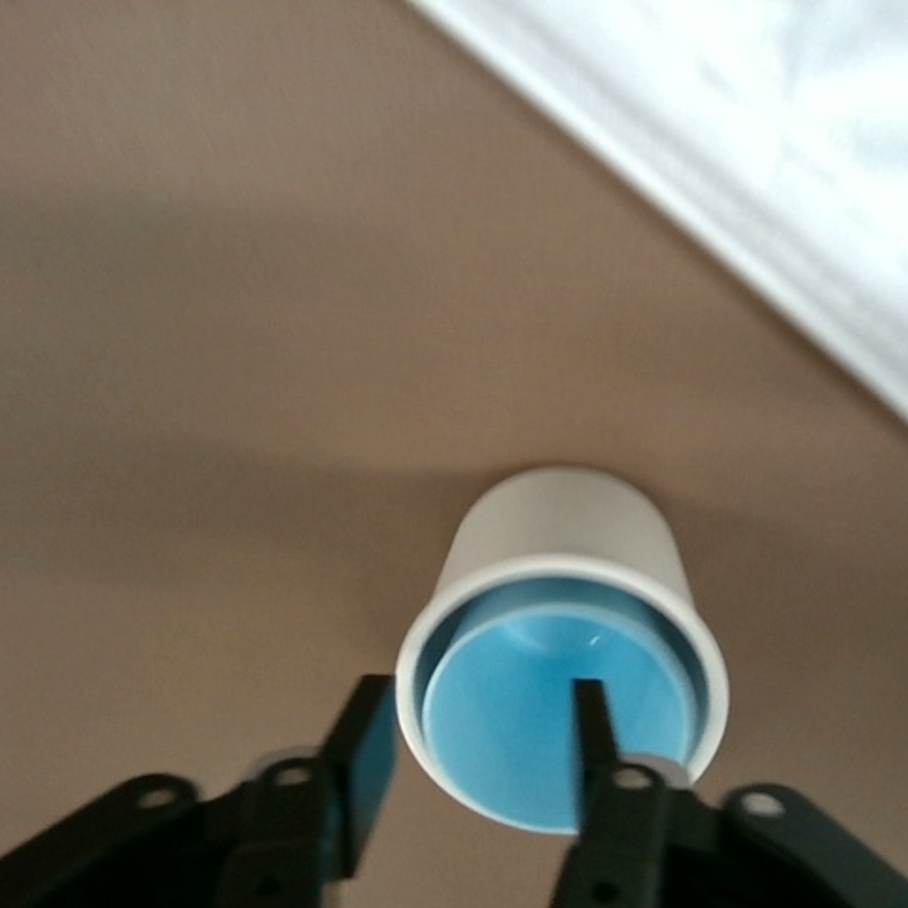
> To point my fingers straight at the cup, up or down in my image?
up
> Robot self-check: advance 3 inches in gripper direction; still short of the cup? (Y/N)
N
